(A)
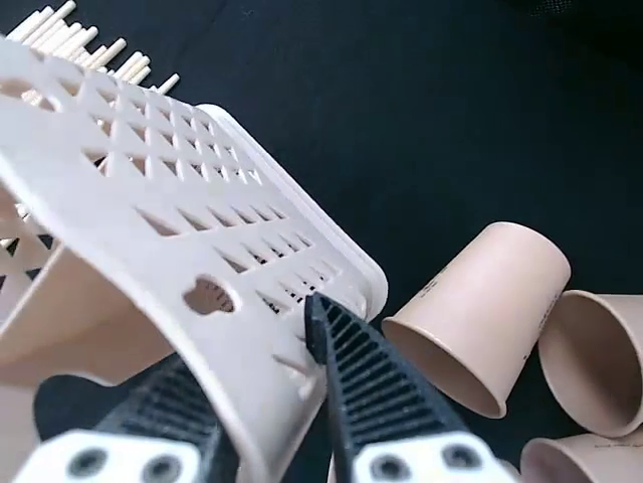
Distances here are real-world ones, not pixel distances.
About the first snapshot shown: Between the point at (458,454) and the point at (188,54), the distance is twelve inches.
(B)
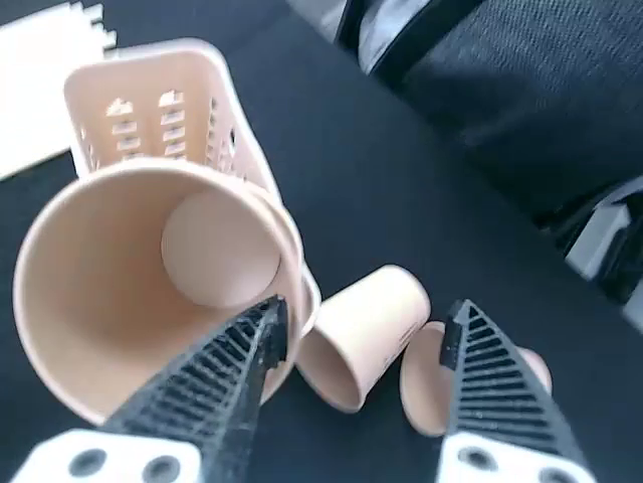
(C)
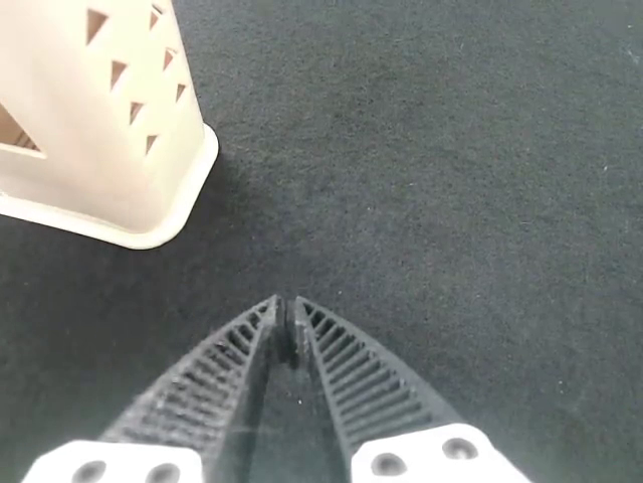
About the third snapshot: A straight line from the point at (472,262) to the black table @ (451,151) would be two inches long.
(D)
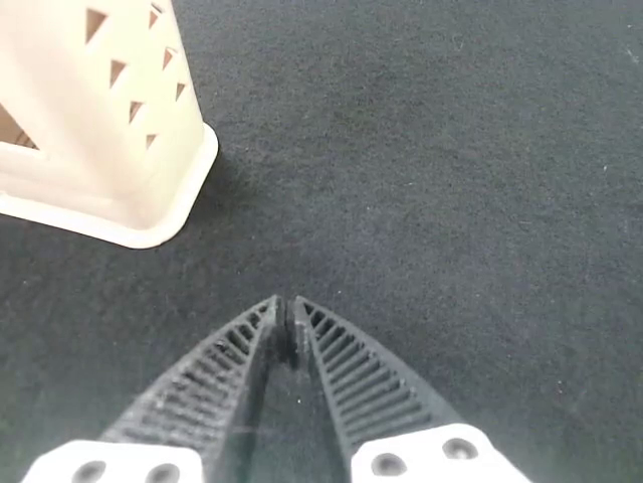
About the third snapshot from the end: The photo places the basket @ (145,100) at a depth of nine inches.
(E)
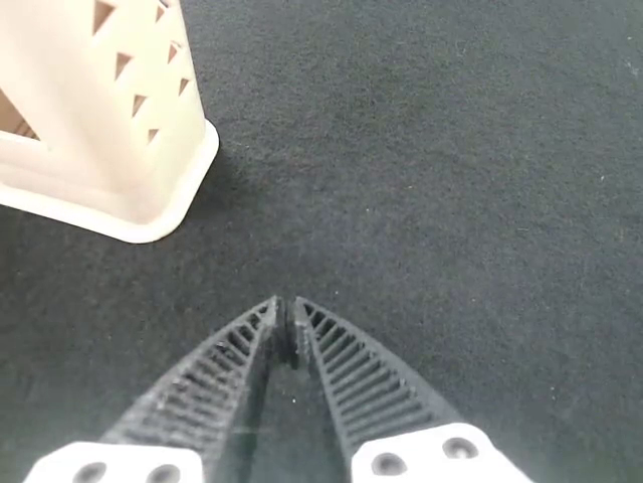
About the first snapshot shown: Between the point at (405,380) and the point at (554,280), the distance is seven inches.
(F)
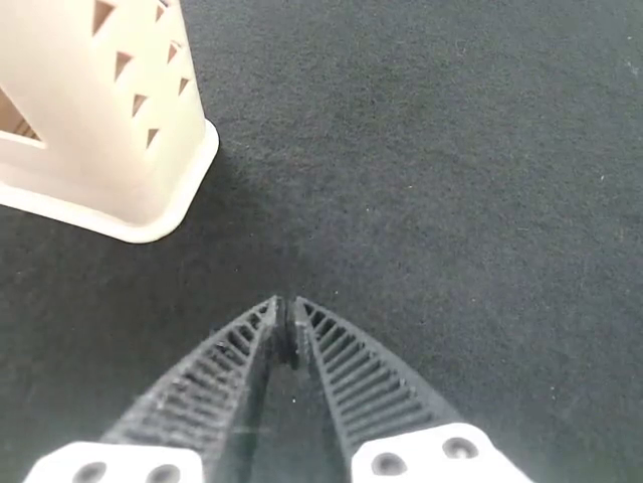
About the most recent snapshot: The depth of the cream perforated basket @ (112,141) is six inches.
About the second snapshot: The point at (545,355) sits fifteen inches from the camera.
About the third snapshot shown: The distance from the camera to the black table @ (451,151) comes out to eight inches.
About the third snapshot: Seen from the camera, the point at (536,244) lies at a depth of seven inches.
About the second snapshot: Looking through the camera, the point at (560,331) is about sixteen inches away.
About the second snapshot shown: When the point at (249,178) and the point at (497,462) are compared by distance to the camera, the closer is the point at (497,462).
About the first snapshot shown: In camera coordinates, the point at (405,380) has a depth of four inches.
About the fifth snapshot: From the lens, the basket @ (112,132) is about five inches away.
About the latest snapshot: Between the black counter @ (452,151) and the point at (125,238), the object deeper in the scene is the black counter @ (452,151).
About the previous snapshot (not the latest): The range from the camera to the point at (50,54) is four inches.
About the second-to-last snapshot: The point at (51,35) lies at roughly four inches from the camera.
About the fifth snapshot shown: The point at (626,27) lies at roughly ten inches from the camera.
